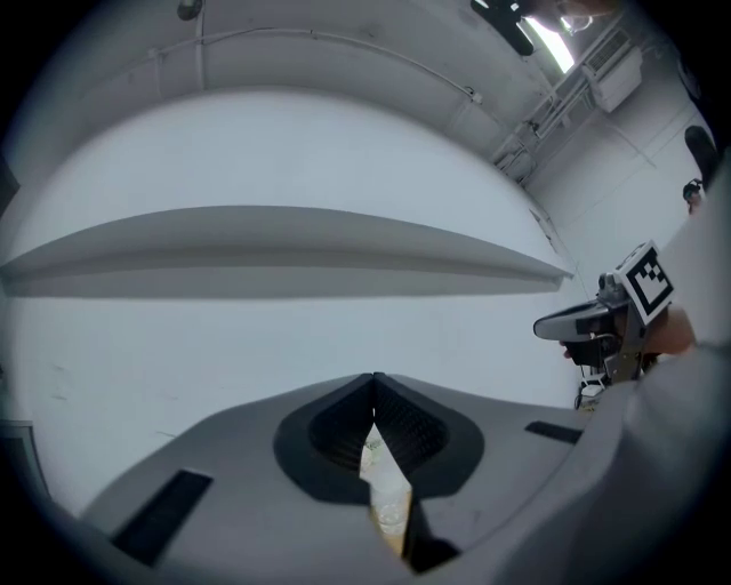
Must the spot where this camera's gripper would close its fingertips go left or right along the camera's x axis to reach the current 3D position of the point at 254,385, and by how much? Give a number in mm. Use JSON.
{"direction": "left", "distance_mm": 262}

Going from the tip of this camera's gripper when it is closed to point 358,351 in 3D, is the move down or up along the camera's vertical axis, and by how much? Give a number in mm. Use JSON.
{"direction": "down", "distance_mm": 104}

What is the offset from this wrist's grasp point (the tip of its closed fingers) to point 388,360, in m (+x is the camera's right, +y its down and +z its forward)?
(0.051, 0.137, 0.338)

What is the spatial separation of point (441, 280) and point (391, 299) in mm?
251

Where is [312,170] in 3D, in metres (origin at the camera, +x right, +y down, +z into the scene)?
(-0.154, -0.338, 0.416)

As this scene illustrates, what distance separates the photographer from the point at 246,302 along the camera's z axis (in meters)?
0.385

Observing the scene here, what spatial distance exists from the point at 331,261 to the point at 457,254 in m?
0.499

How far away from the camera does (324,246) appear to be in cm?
50.5

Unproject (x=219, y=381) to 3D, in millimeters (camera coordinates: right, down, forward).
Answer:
(-334, 205, 293)

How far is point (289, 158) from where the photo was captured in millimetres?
413

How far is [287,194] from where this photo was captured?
35.0 cm

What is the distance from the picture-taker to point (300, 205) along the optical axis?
350 millimetres

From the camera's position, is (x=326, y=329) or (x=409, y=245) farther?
(x=409, y=245)

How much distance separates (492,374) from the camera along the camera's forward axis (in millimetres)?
544

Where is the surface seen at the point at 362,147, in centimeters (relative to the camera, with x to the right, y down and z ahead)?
(-1.8, -57.3, 57.4)

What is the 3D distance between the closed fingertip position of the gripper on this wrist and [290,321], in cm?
35.8

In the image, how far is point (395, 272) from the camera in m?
0.577

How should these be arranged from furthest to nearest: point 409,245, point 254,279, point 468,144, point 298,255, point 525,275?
point 468,144 → point 525,275 → point 409,245 → point 298,255 → point 254,279

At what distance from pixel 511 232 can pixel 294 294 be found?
1079 mm

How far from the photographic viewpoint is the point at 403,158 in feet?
2.142

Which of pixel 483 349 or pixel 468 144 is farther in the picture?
pixel 468 144

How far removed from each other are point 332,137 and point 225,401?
0.918 meters

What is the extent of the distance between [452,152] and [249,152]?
1.402m

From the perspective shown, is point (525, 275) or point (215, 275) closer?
point (215, 275)

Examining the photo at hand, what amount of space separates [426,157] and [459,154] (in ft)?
2.252

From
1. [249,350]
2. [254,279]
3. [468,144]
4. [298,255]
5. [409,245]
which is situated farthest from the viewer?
[468,144]

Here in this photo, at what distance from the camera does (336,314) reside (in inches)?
17.81
